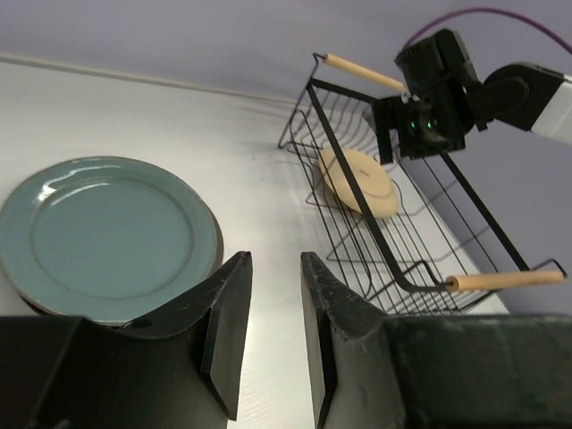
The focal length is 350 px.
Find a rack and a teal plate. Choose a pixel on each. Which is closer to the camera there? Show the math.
Rack: at (394, 261), depth: about 43.5 cm
Teal plate: at (108, 237), depth: about 39.4 cm
Compare the depths: 39.4 < 43.5
Closer: teal plate
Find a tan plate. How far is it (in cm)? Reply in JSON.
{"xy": [374, 182], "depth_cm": 69.9}
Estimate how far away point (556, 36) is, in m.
0.667
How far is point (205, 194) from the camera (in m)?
0.545
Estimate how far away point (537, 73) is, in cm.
33.7
